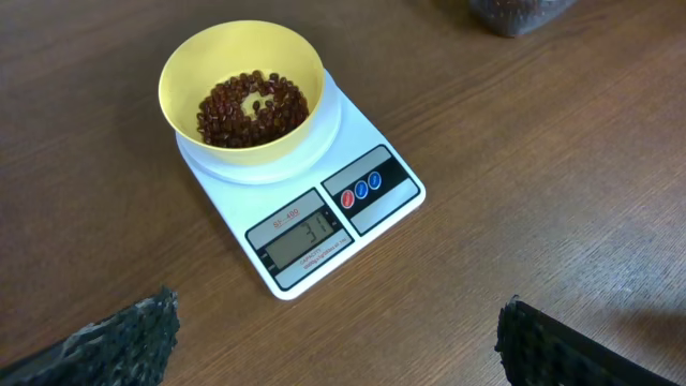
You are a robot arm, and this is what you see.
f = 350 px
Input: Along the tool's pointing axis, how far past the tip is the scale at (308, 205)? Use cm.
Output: Around 18.0 cm forward.
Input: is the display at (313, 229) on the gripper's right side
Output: no
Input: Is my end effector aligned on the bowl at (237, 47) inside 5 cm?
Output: no
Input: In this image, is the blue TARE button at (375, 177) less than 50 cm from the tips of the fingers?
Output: yes
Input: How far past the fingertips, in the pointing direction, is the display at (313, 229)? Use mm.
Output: About 167 mm along the axis.
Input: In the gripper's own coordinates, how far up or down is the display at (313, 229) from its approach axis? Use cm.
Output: The TCP, moving up or down in gripper coordinates to center on the display at (313, 229), needs to go 7.7 cm down.
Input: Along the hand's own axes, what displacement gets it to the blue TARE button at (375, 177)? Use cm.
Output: Move 2.8 cm to the right, 4.7 cm down and 20.4 cm forward.
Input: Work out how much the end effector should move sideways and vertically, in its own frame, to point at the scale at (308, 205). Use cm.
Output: To center the scale at (308, 205) on the tool axis, the gripper moves 2.8 cm to the left and 6.1 cm down.
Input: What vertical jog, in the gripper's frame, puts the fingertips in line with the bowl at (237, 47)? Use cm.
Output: The gripper's vertical error to the bowl at (237, 47), expressed in its own frame, is 5.4 cm up.
